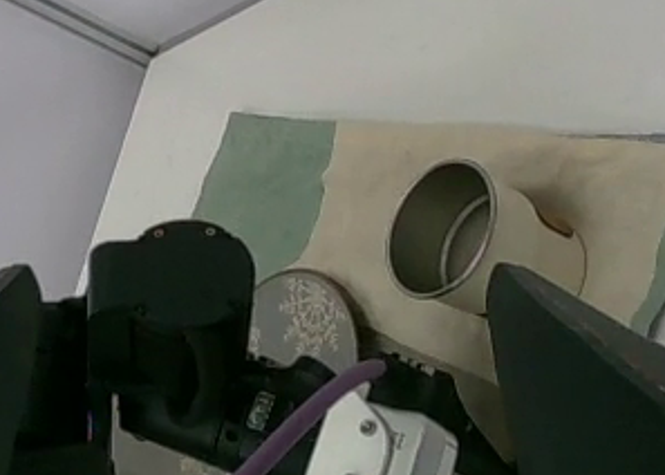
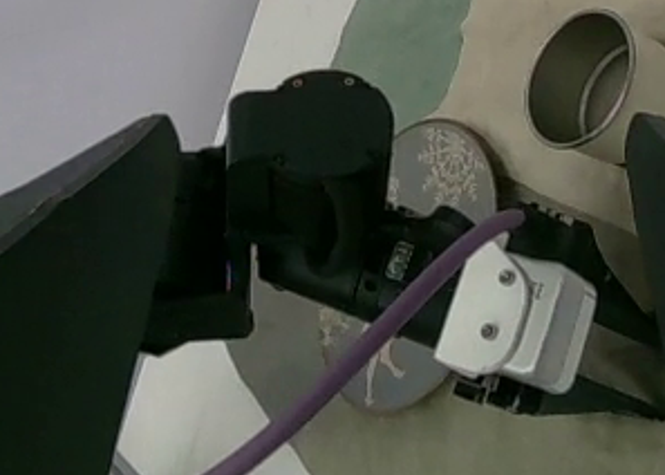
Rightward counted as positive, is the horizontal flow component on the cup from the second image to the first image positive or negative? negative
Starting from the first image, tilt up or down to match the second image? down
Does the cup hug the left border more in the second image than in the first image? no
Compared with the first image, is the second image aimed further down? yes
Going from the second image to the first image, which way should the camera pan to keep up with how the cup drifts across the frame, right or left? left
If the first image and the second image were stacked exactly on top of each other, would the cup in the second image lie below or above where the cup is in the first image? above
